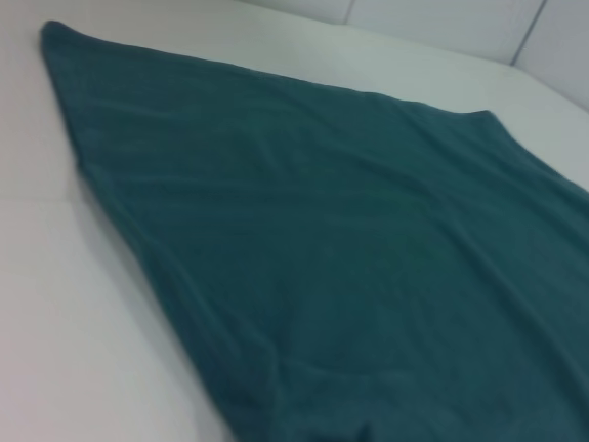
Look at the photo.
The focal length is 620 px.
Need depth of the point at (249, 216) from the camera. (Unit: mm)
397 millimetres.

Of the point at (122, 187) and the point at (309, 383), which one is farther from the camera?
The point at (122, 187).

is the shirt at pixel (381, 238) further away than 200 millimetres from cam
Yes.

